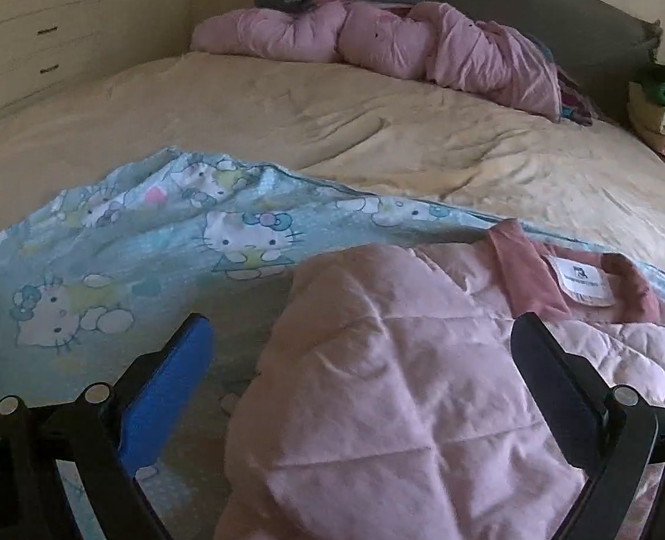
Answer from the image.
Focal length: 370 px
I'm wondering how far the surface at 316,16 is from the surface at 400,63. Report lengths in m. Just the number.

0.355

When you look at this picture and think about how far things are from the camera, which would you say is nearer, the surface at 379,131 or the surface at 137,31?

surface at 379,131

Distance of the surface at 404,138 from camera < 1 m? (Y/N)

Y.

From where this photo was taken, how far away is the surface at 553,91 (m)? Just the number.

0.897

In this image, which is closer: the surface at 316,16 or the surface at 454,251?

surface at 454,251

